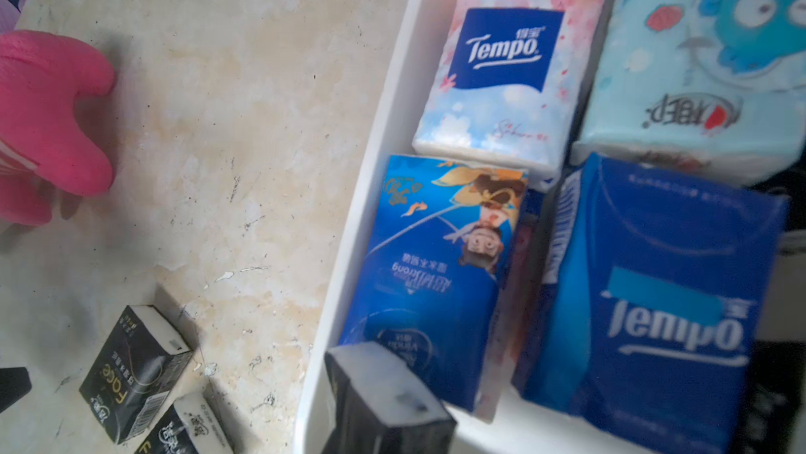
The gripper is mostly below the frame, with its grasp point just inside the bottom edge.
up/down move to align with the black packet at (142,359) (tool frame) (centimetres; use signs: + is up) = -4.7
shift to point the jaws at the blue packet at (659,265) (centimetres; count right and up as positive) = 7.9, 4.6
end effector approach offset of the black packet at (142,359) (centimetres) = 8.4
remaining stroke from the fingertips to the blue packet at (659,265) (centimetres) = 1.9
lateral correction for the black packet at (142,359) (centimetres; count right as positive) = -13.2
